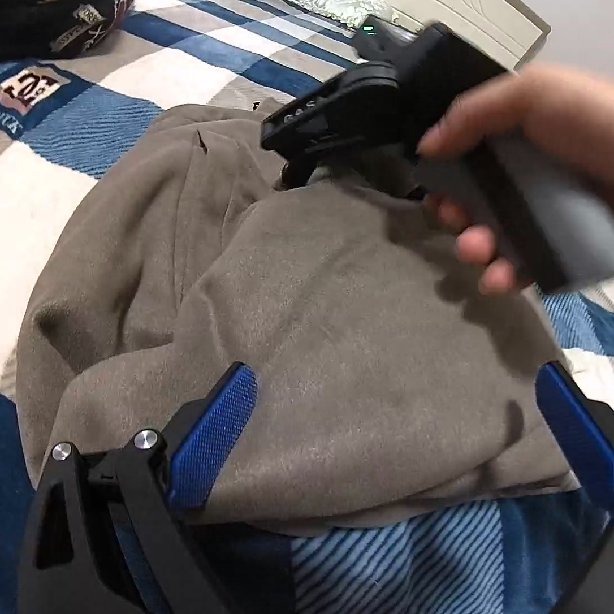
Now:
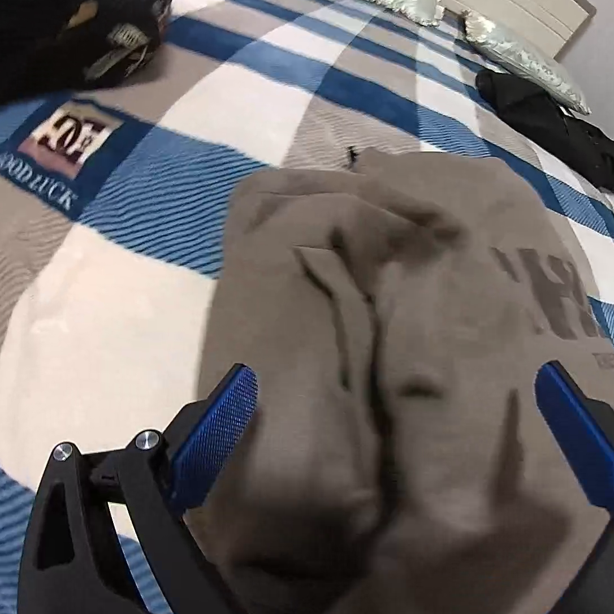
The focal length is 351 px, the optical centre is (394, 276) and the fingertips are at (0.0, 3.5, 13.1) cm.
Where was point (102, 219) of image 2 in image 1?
[35, 140]
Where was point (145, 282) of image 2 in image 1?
[52, 181]
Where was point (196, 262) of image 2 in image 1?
[94, 171]
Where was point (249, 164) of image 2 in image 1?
[163, 114]
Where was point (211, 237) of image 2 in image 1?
[113, 158]
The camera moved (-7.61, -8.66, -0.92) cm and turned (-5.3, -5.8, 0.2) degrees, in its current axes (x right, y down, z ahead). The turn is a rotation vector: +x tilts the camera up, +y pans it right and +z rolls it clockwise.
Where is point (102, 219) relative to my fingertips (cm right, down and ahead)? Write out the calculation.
In image 1: (35, 140)
Lens distortion: too large to triangulate
Depth by eye ≈ 17.8 cm
Right of the camera ≈ -20.4 cm
Down from the camera ≈ -4.0 cm
From the fingertips = (right, down, depth) - fingertips = (-20.4, -4.0, 17.8) - (0.0, 3.5, 13.1) = (-20.4, -7.5, 4.7) cm
Between the fingers? no
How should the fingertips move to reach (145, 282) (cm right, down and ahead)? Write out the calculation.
In image 1: (52, 181)
Lens distortion: too large to triangulate
Depth by eye ≈ 17.7 cm
Right of the camera ≈ -15.4 cm
Down from the camera ≈ 0.4 cm
From the fingertips = (right, down, depth) - fingertips = (-15.4, 0.4, 17.7) - (0.0, 3.5, 13.1) = (-15.4, -3.1, 4.6) cm
Between the fingers? no
